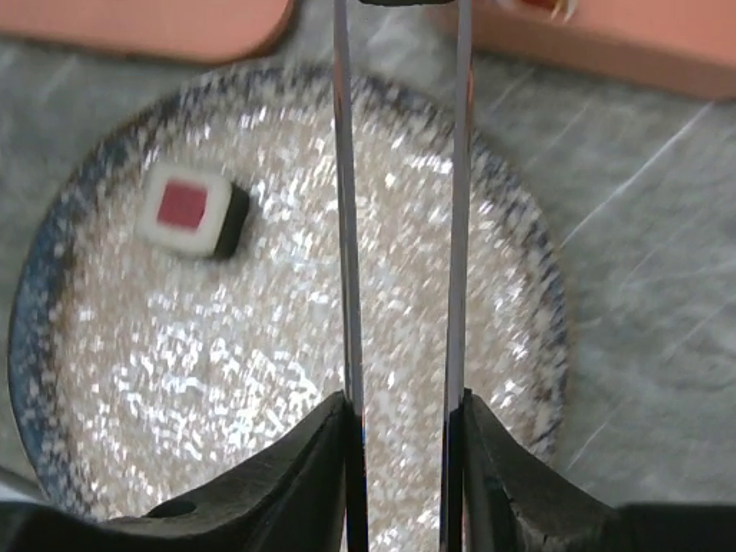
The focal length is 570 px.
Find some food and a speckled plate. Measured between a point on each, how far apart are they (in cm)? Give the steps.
Food: at (192, 214), depth: about 25.8 cm
Speckled plate: at (161, 367), depth: about 28.3 cm
Gap across the image: about 7.6 cm
Depth gap = 28.3 - 25.8 = 2.5 cm
Total distance = sqrt(gap across the image^2 + depth gap^2) = sqrt(7.6^2 + 2.5^2) = 8.0 cm
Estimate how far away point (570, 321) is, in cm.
25.3
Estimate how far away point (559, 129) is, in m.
0.279
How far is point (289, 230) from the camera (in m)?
0.279
